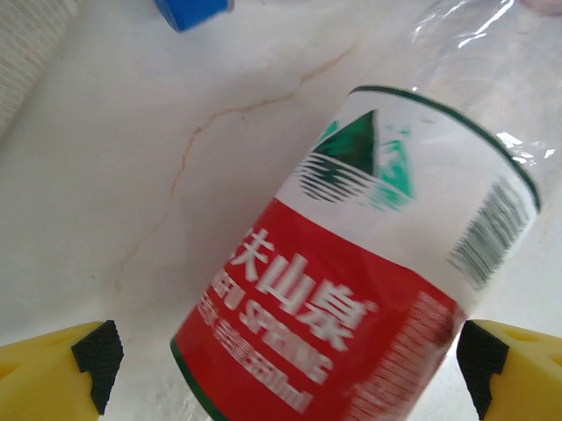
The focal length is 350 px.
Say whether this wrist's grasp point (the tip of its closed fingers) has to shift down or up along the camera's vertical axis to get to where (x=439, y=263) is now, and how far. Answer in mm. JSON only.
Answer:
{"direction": "up", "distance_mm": 23}

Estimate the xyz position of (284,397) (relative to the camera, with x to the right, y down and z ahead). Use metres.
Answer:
(0.001, 0.040, 0.073)

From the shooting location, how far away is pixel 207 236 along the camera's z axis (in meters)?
0.126

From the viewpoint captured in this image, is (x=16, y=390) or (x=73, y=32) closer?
(x=16, y=390)

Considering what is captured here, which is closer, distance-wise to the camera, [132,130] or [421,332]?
[421,332]

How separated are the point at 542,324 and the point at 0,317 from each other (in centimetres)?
21.3

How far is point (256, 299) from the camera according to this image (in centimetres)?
7.6

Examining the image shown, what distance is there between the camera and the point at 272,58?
129 mm

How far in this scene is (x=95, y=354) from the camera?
85mm

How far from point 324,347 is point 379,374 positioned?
0.014 m

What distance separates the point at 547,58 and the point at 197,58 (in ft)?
0.491

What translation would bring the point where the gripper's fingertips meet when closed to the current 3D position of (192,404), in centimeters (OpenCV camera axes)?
(-3.4, 3.7, 3.2)

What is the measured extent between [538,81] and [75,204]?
0.194 meters

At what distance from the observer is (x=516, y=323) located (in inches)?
5.85

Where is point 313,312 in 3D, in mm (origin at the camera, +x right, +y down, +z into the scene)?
(7, 22, 74)

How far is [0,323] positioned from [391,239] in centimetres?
12.8

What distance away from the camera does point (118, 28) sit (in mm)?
120

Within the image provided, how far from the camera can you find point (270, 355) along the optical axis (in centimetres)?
7.4

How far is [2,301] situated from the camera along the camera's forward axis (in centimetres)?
11.4

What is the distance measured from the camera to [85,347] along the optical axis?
81mm

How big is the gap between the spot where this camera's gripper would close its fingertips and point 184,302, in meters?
0.048

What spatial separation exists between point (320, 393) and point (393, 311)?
0.077ft

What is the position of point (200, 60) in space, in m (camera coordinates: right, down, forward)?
(-0.029, -0.054, 0.125)

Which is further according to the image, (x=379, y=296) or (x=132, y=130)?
(x=132, y=130)

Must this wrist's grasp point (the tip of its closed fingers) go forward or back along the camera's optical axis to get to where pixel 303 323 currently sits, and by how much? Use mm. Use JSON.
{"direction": "back", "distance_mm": 19}
